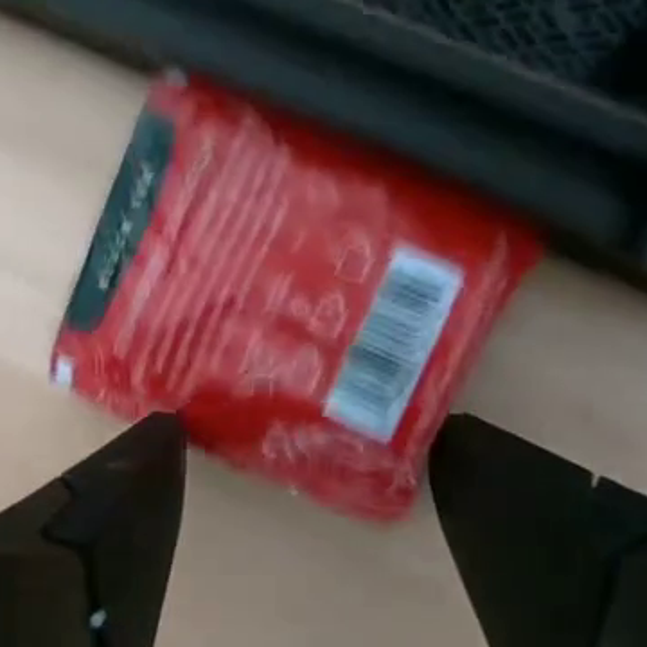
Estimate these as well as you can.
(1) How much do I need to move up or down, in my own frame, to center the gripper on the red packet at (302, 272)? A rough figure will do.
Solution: Up by 3 centimetres.
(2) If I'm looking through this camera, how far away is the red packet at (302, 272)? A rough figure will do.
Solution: 10 centimetres.
